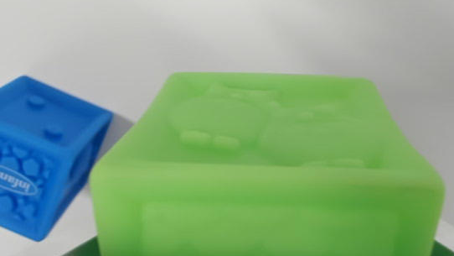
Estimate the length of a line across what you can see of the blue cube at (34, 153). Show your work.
Physical span ≈ 7.3 cm
Edge pixels: (4, 226), (61, 92)
Apparent span = sqrt((61 - 4)^2 + (226 - 92)^2) = 146 px
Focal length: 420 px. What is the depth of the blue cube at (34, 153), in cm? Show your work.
Distance from the camera = focal length * physical span / apparent span = 420 * 7.3 / 146 = 21.0 cm
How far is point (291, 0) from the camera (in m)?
0.23
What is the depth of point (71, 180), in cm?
21.4
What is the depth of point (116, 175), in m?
0.07
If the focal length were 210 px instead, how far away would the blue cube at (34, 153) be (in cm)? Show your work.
Distance from the camera = focal length * physical span / apparent span = 210 * 7.3 / 146 = 10.5 cm
